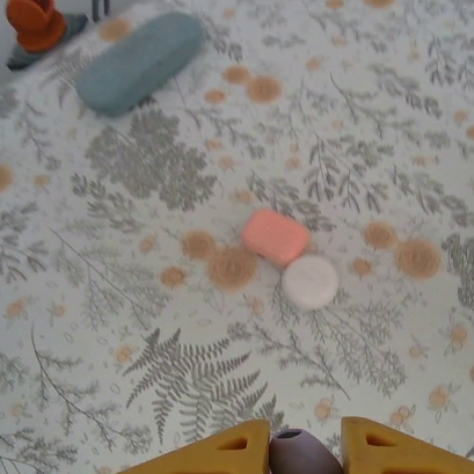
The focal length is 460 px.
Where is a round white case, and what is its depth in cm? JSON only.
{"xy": [311, 281], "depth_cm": 40.0}
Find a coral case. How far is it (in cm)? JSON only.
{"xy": [276, 237], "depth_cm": 41.7}
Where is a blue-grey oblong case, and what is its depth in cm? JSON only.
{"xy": [141, 63], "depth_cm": 49.3}
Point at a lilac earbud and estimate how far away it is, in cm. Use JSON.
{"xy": [305, 468], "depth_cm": 8.5}
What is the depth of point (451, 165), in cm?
46.5
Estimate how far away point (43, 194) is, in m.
0.470
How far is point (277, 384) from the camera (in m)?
0.385
